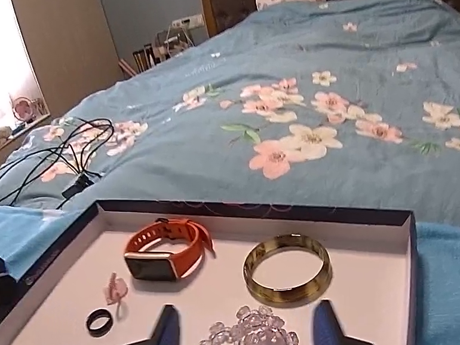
Query: The orange watch less wide than 0.03 m? Write 1 for yes and 0 for no.
Result: 0
Query: Give me the range from the camera to the shallow white tray. (in m)
Result: Around 0.259 m.
Query: Could you work out the distance between the orange watch near (151, 266) and the shallow white tray near (41, 333) in m?
Result: Best guess: 0.113 m.
